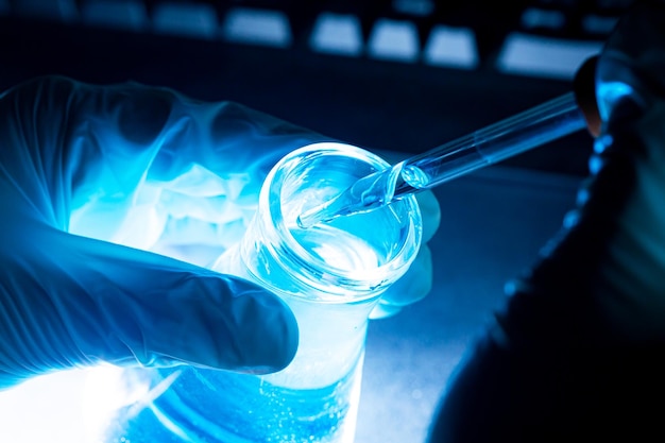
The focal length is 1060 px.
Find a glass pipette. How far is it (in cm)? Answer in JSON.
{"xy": [453, 158], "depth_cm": 26.5}
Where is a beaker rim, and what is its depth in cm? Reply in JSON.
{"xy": [312, 262], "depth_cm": 24.5}
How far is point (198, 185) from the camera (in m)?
0.34
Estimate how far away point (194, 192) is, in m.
0.34
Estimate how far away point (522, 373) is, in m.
0.22
